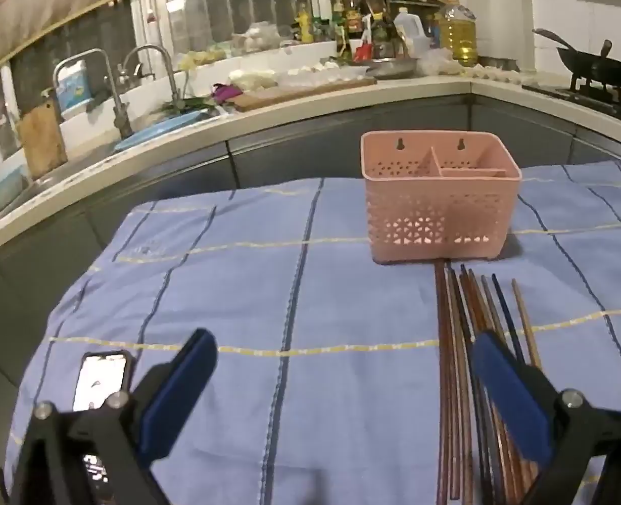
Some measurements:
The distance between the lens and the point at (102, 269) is 40.3 cm.
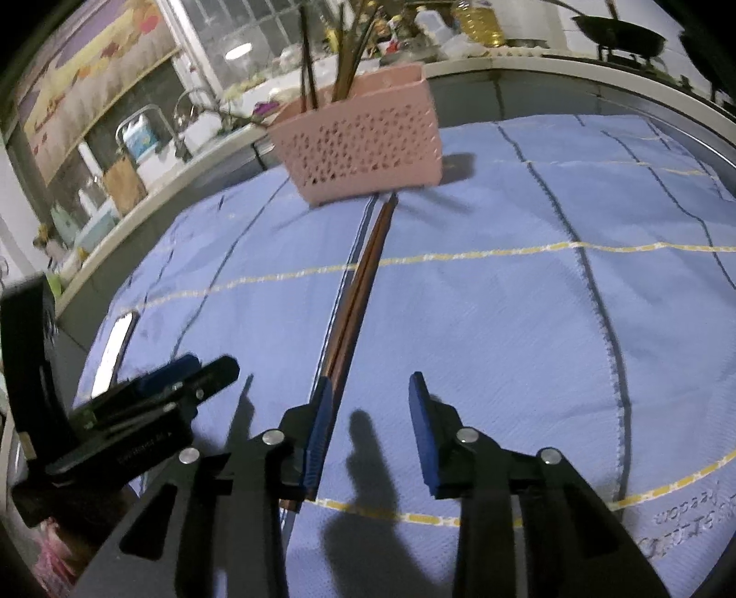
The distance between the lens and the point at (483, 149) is 27.9 cm.
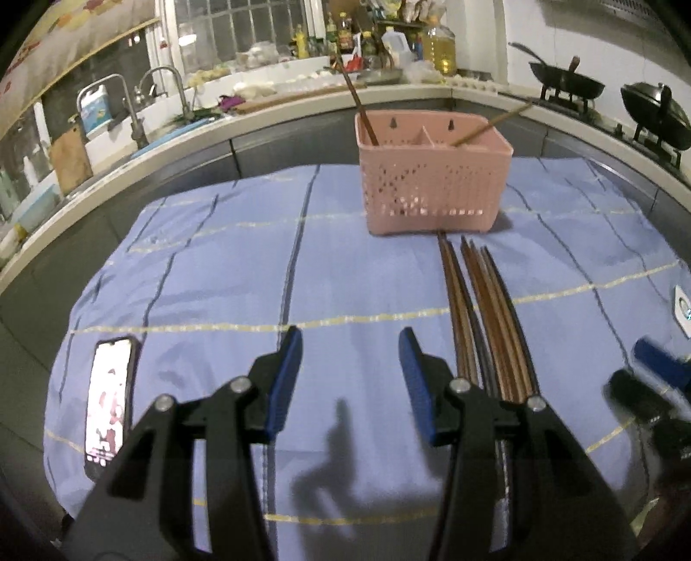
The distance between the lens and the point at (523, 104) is 53.6 cm.
